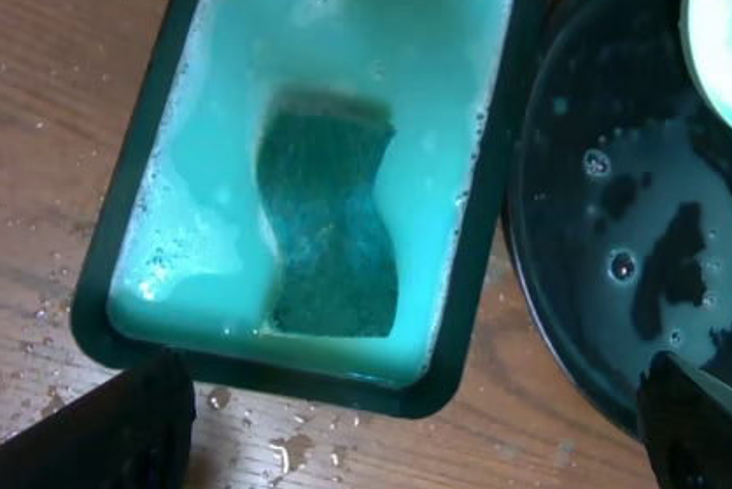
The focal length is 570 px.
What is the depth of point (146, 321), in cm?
28.2
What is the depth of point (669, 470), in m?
0.09
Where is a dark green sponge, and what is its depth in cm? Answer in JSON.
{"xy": [330, 132], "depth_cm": 30.2}
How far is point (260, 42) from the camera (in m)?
0.30
